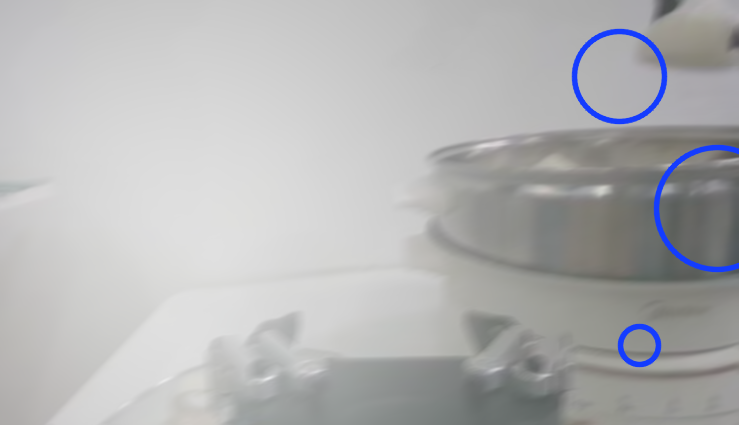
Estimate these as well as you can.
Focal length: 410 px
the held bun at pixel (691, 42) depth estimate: 13.5 inches.
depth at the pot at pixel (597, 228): 10.2 inches.
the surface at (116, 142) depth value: 24.9 inches.
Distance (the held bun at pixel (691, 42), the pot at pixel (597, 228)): 8.3 inches.
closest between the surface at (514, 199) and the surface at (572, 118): The surface at (514, 199).
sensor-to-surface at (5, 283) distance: 26.7 inches.
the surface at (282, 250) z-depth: 27.3 inches.
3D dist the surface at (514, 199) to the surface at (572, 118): 18.1 inches.
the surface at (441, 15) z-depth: 24.1 inches.
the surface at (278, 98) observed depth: 24.8 inches.
